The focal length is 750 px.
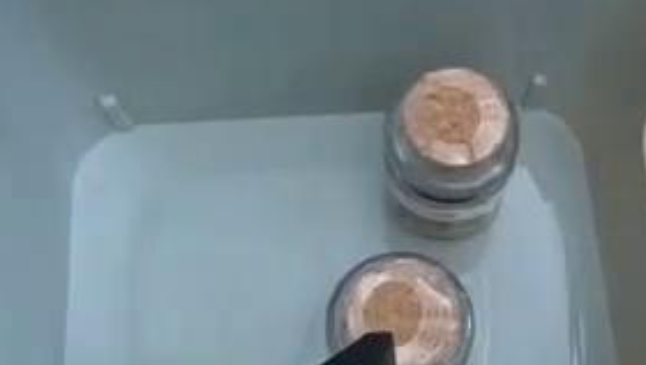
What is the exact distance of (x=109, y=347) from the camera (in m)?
0.254

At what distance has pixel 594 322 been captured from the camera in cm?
24.2

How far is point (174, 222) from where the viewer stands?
26.6 centimetres

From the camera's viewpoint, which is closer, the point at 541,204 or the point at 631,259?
the point at 631,259

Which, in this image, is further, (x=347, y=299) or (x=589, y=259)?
(x=589, y=259)

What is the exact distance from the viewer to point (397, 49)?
241 millimetres

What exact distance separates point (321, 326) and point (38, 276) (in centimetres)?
8.7

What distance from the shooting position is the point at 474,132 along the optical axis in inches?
8.03

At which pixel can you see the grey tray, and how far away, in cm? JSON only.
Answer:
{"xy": [10, 84], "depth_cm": 23.1}

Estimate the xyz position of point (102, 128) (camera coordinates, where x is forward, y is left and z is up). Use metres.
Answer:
(0.272, 0.072, 0.017)

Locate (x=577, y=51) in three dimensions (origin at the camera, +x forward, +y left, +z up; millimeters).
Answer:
(234, -82, 42)

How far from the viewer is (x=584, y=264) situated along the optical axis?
0.820 ft

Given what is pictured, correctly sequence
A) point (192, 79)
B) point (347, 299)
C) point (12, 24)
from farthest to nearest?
point (192, 79), point (12, 24), point (347, 299)

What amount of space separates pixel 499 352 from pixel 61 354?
0.458 ft

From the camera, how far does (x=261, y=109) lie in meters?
0.271

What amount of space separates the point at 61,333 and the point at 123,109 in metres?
0.075

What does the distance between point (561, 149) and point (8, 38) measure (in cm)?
17.6

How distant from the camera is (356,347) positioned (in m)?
0.099
